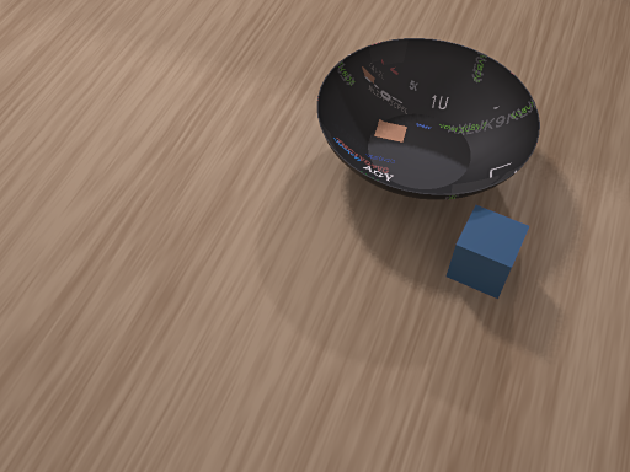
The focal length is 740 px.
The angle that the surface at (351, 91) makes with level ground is 46°.
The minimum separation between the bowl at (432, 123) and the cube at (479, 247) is 0.9cm.
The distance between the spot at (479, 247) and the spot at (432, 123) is 17.8cm.
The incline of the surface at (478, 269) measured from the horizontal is 90°.
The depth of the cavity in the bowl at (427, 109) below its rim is 5.1cm.
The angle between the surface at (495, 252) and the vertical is 89°.
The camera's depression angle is 53°.
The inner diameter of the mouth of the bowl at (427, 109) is 18.9cm.
